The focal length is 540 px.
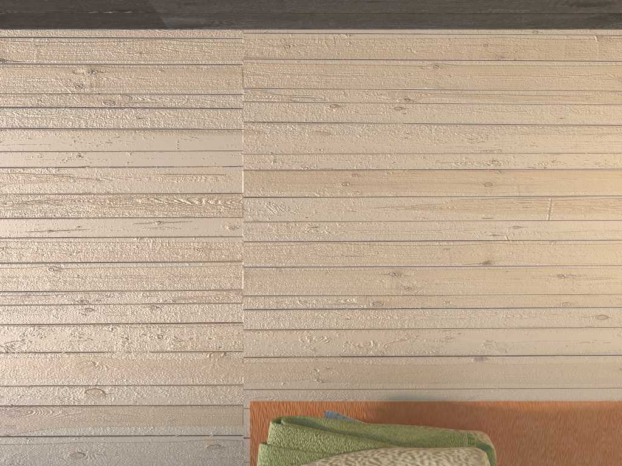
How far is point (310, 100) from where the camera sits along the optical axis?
0.91m

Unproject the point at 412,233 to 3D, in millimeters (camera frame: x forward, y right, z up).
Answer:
(911, 171, -1)

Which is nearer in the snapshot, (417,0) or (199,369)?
(417,0)

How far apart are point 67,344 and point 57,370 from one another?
5cm

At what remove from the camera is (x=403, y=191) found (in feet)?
2.99

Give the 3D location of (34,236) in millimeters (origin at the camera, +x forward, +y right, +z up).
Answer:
(910, -467, -6)

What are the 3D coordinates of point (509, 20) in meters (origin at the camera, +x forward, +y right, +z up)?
(0.87, 0.32, 0.34)

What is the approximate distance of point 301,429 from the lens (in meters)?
0.80

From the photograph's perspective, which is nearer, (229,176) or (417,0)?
(417,0)

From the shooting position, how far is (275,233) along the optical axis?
0.91 meters

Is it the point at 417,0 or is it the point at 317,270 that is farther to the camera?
the point at 317,270

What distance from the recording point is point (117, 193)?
911 millimetres

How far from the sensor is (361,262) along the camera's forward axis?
911mm

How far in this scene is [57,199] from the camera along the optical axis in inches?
35.8

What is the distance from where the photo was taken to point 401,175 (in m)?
0.91

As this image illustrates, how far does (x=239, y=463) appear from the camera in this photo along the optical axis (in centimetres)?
91

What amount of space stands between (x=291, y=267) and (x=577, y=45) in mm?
613

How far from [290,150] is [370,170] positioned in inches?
5.5

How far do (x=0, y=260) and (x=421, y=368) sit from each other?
735mm

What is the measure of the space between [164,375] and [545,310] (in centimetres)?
65

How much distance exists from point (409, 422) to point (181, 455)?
39 centimetres
